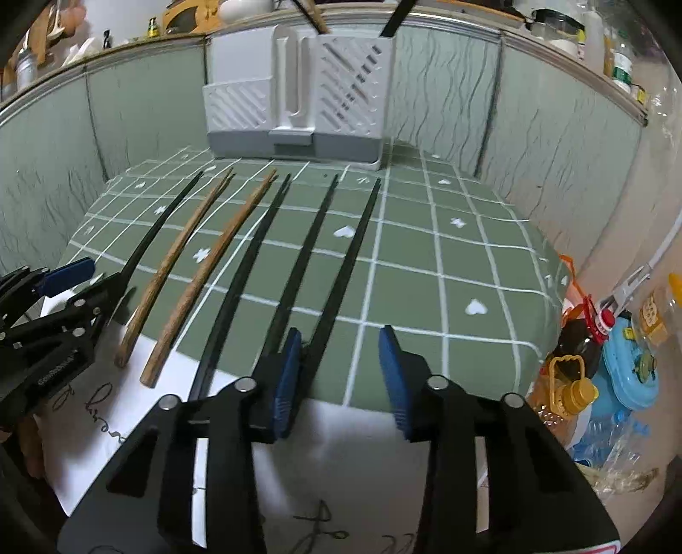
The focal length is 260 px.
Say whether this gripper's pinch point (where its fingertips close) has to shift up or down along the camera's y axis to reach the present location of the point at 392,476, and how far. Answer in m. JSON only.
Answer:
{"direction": "down", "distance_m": 0.050}

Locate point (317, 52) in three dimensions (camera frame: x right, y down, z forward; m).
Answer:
(-0.022, -0.236, 0.206)

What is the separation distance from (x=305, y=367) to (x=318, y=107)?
0.879ft

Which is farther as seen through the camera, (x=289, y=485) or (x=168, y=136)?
(x=168, y=136)

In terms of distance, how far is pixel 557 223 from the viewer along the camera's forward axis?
1.649 feet

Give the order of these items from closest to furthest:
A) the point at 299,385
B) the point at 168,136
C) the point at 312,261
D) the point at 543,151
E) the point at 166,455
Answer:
the point at 166,455 < the point at 299,385 < the point at 312,261 < the point at 543,151 < the point at 168,136

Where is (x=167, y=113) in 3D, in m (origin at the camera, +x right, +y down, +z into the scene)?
(-0.553, -0.517, 0.597)

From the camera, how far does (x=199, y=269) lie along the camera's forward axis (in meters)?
0.162

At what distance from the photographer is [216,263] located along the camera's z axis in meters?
0.170

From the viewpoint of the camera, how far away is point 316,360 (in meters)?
0.127

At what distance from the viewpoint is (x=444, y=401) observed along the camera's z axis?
2.63 inches

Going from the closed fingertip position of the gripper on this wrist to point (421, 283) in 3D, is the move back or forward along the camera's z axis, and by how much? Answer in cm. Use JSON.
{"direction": "forward", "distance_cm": 3.7}

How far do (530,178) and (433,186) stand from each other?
0.429m

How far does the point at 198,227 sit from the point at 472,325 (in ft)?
0.722

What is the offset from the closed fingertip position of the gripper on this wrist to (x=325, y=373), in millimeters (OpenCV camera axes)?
(-8, 13, -7)

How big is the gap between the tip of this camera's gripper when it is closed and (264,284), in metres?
0.063

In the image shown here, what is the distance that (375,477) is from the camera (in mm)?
85

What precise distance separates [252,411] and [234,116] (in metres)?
0.336

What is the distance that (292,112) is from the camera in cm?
26.6

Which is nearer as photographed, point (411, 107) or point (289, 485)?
point (289, 485)

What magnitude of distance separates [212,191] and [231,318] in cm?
15.8

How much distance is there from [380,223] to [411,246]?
0.035 metres

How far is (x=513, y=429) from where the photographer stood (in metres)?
0.050

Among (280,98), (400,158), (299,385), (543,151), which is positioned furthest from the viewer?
(543,151)

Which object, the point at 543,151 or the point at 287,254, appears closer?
the point at 287,254

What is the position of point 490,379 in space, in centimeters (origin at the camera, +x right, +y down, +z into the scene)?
(8.3, 5.8, 11.7)

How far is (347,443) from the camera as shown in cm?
9.6
